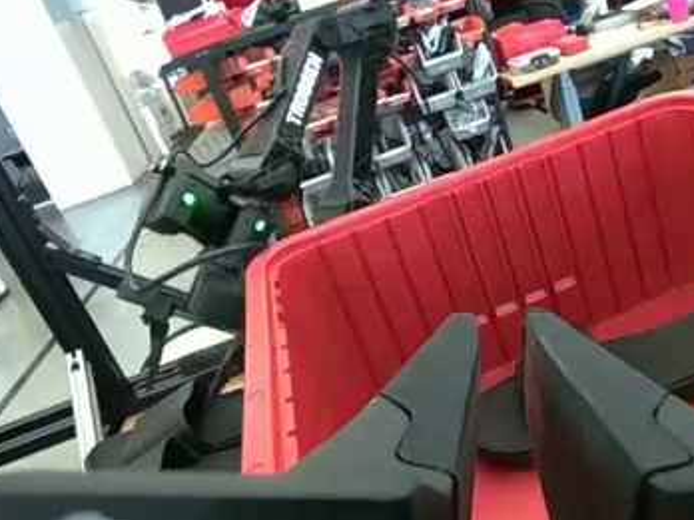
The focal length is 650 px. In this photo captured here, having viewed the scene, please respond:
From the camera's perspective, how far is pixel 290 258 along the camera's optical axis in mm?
538

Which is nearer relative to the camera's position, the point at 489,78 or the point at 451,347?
the point at 451,347

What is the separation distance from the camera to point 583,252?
1.864 ft

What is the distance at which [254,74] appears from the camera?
2391mm

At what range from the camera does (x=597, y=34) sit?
94.53 inches

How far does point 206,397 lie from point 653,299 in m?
0.48

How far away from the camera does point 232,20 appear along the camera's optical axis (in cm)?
251.4

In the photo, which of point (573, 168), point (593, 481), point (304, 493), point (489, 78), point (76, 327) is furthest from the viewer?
point (489, 78)

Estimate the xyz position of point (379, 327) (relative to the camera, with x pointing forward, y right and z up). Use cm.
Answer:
(57.5, 3.1, -5.9)

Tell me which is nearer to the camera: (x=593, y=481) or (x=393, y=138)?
(x=593, y=481)

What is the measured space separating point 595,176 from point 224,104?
2.30m

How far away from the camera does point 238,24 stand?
2508mm

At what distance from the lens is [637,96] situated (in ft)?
9.88

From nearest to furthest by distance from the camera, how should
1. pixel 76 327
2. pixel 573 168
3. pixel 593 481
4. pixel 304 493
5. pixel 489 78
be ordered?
pixel 304 493 → pixel 593 481 → pixel 573 168 → pixel 76 327 → pixel 489 78

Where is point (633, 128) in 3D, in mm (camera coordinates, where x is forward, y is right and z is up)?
(539, 254, 117)

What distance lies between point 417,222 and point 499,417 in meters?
0.18

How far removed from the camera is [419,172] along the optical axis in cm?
239.6

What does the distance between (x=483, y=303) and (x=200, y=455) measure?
309 mm

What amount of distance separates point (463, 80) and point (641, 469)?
233.1cm

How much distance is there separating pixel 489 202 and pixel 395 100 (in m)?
1.83

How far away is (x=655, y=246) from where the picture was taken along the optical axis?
0.57 metres

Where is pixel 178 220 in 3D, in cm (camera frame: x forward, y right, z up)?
(65.1, -16.0, 4.0)

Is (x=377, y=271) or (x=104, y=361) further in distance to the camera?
(x=104, y=361)
